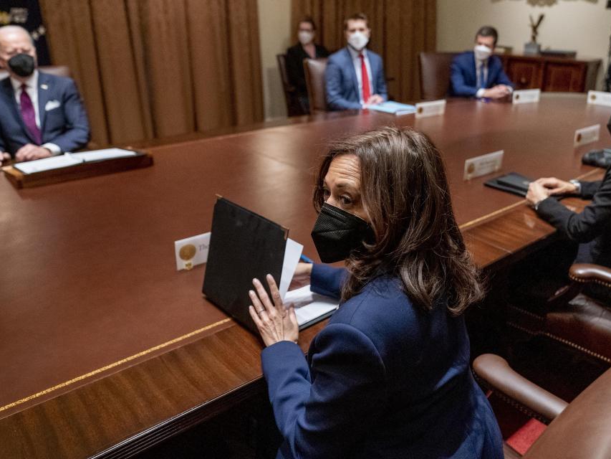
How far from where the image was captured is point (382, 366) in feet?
2.40

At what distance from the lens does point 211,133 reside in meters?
2.56

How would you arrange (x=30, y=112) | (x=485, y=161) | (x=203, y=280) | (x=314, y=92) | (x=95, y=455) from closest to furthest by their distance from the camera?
1. (x=95, y=455)
2. (x=203, y=280)
3. (x=485, y=161)
4. (x=30, y=112)
5. (x=314, y=92)

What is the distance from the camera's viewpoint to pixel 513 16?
5687 millimetres

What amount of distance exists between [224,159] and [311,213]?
0.69m

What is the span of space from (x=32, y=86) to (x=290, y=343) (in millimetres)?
2241

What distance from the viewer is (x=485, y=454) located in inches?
35.4

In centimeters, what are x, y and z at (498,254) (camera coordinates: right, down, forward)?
(50, 6, 140)

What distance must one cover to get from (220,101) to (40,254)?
3734 mm

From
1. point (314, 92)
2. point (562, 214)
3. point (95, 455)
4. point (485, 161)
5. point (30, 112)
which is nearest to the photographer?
point (95, 455)

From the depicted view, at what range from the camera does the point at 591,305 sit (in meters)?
1.57

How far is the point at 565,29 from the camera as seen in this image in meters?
5.38

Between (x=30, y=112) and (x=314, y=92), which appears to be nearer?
(x=30, y=112)

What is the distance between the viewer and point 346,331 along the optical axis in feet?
2.41

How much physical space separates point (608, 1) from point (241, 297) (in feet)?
17.8

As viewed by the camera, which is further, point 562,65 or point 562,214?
point 562,65

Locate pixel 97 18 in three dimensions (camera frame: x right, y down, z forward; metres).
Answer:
(-1.54, -1.56, 3.99)

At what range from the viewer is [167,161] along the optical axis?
2145 mm

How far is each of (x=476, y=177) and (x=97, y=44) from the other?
324 centimetres

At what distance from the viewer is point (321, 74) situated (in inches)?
142

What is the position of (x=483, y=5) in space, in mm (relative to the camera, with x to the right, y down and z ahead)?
(1959, -2459, 5904)

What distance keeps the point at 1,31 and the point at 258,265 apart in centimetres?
212

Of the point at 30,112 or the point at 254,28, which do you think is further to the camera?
the point at 254,28
